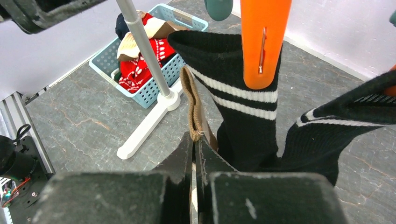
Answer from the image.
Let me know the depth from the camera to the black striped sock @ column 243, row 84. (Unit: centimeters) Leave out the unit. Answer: 11.5
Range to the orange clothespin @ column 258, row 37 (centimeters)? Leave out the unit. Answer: 8.2
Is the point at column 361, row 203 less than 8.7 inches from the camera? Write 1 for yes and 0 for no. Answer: 0
